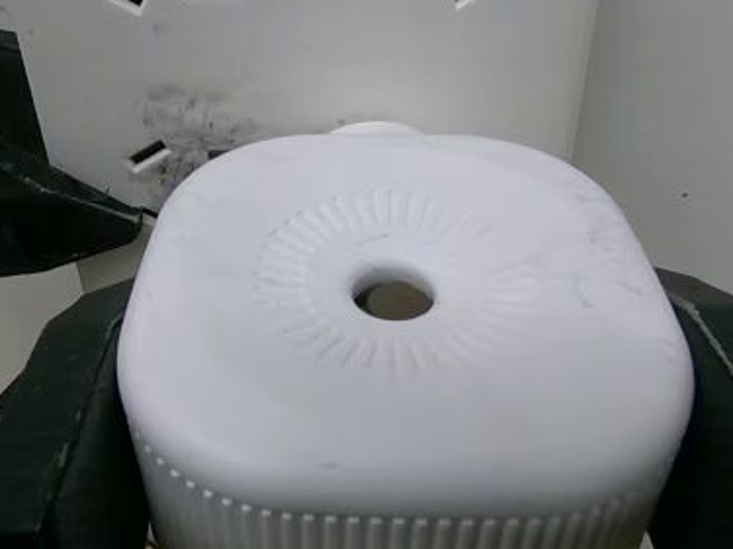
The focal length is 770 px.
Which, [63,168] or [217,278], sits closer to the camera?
[217,278]

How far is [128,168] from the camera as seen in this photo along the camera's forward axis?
119 mm

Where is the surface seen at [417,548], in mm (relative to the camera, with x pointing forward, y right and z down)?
(66, 4, 23)

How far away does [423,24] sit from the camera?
0.11 metres

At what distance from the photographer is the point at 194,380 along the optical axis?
0.220ft

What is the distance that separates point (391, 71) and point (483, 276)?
0.04 metres

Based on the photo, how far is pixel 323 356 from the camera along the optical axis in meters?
0.07

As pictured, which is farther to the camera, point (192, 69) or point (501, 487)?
point (192, 69)

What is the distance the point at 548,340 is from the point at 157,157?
0.235 ft

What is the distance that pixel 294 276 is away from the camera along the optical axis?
77 mm

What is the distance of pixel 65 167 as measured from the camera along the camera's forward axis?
0.12 m

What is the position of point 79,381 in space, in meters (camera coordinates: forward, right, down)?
(0.070, -0.026, 0.010)

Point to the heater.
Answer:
(403,358)

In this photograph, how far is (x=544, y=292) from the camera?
7.7 centimetres

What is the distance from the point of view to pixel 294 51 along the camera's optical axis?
0.11m

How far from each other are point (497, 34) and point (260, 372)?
0.211ft
